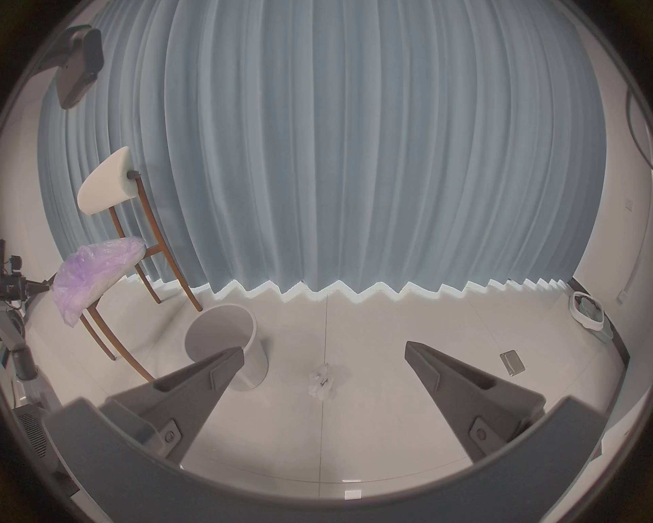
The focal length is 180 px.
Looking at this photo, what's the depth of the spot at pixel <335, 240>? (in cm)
~76.8 centimeters.

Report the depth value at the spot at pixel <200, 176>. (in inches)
~24.5 inches.

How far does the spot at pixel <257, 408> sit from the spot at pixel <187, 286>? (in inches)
~23.6 inches.

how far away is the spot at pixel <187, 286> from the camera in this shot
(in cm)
~68.1 centimeters.

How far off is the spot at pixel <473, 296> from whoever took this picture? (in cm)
~78.5 centimeters.

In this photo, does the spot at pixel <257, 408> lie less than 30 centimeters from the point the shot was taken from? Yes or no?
No.

